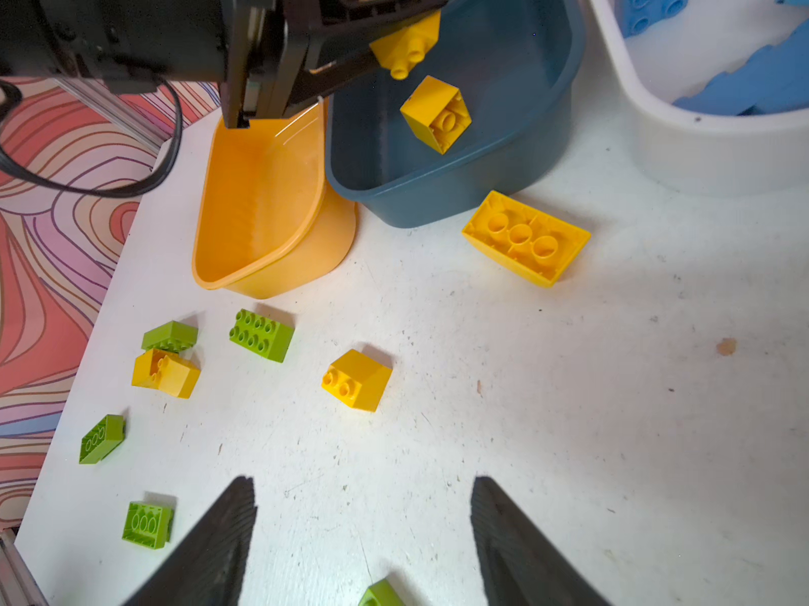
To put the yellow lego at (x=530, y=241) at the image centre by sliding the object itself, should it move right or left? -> Left.
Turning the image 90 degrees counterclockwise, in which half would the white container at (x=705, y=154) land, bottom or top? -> Top.
